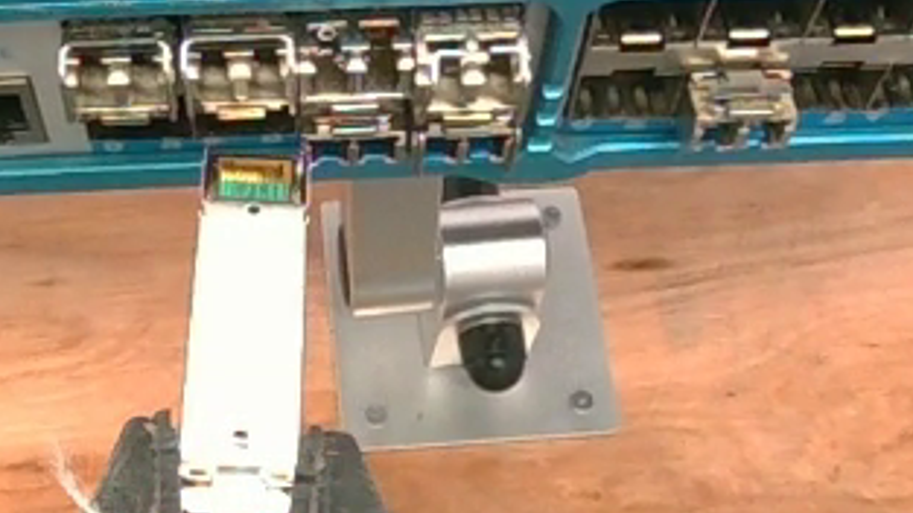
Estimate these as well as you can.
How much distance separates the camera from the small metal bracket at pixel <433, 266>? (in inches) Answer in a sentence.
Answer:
Measured from the camera, the small metal bracket at pixel <433, 266> is 15.8 in away.
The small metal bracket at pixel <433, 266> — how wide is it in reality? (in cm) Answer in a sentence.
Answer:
A gripper closing on the small metal bracket at pixel <433, 266> needs an opening of about 9.8 cm.
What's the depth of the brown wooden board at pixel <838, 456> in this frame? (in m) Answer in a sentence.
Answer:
From the viewpoint of this photo, the brown wooden board at pixel <838, 456> is 0.454 m away.
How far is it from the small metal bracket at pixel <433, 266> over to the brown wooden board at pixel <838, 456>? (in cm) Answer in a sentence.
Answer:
The vector from the small metal bracket at pixel <433, 266> to the brown wooden board at pixel <838, 456> has a length of 17.3 cm.
